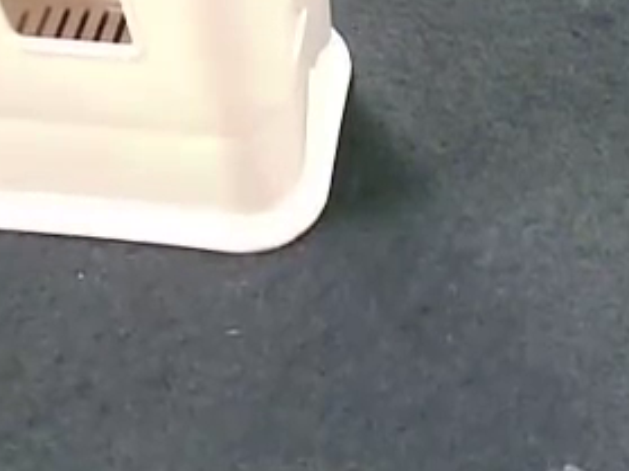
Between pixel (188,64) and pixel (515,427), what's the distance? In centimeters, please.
Straight line: 9.4 centimeters.
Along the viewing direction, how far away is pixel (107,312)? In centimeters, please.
The camera is 22.2 centimeters from pixel (107,312).
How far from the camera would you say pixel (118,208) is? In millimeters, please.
239 millimeters, roughly.
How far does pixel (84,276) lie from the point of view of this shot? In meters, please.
0.226 meters, roughly.
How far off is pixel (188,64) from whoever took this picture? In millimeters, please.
Close to 204 millimeters.
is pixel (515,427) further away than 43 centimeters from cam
no
